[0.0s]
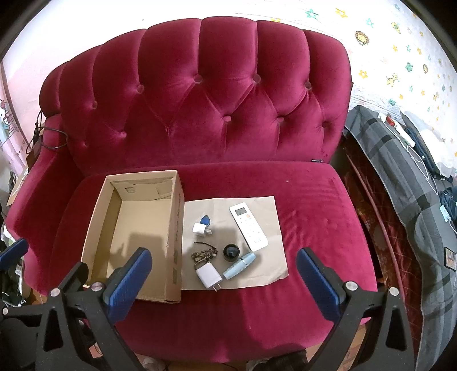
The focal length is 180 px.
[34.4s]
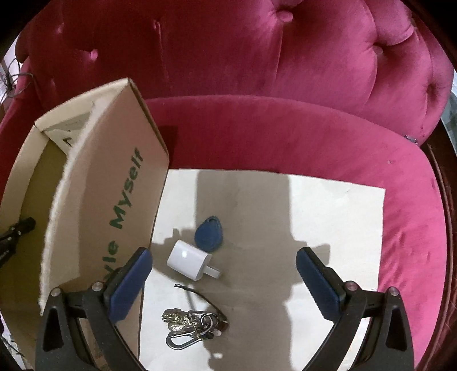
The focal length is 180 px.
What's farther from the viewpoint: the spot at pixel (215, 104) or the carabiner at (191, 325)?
The spot at pixel (215, 104).

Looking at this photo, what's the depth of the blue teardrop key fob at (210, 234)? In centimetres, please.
16.1 centimeters.

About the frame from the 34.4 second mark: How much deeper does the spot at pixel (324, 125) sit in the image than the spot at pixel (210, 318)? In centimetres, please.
8.1 centimeters.

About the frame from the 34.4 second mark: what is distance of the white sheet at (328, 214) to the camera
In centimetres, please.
15.3 centimeters.

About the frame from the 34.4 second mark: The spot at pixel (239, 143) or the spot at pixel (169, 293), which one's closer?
The spot at pixel (169, 293).

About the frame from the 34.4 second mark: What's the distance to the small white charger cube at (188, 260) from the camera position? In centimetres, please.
13.6 centimeters.

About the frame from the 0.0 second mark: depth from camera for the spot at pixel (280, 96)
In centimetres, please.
45.9 centimeters.

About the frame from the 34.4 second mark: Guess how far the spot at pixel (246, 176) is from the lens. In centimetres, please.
17.3 centimeters.

